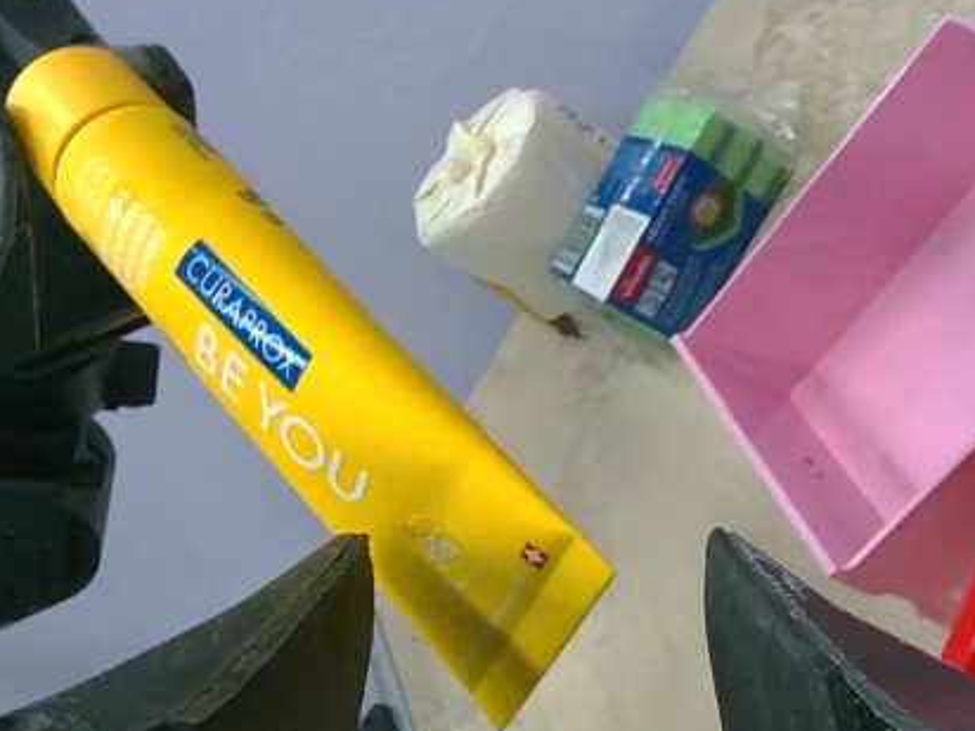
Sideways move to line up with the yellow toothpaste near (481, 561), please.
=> left by 0.7 centimetres
